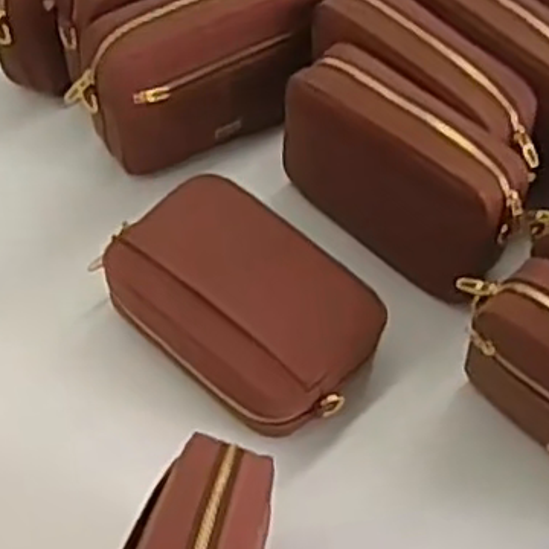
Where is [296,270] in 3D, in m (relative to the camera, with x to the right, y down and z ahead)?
(0.015, -0.001, 0.647)

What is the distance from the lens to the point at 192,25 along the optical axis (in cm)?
71.1

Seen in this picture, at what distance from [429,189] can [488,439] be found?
0.590 feet

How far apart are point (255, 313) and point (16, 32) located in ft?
1.058

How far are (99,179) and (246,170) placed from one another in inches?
4.77

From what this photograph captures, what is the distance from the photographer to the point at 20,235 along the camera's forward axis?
2.436 ft

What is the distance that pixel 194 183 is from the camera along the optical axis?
27.02 inches

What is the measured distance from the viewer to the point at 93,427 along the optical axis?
0.687m

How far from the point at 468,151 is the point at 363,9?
0.152m

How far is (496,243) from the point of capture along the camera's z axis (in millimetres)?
645

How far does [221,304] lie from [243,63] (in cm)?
20.9

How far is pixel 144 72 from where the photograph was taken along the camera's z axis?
710mm

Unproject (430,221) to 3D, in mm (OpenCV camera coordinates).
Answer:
(111, -35, 668)

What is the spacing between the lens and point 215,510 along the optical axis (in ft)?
1.522

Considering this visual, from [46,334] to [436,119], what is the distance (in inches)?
12.83

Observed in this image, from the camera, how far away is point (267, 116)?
783 mm

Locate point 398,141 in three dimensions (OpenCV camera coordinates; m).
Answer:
(0.084, -0.088, 0.646)

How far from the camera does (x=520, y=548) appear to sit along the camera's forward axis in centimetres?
61.2
